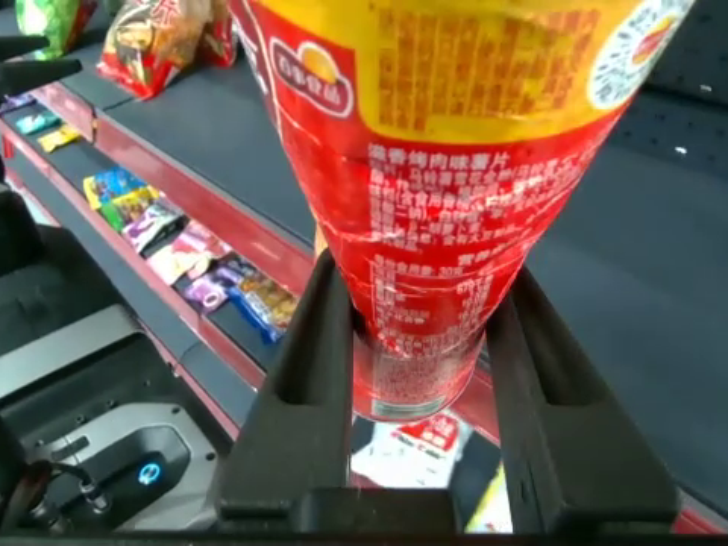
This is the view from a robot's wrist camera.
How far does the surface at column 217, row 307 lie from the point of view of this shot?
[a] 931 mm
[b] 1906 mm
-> [a]
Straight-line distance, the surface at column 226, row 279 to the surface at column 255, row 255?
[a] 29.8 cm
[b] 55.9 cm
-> [b]
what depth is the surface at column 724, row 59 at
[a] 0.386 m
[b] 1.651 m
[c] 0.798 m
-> [a]
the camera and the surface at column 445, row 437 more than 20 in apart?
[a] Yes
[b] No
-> [a]
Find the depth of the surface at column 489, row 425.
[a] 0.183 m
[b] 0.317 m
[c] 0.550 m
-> [b]
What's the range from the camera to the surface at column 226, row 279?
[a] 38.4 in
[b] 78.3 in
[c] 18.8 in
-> [a]
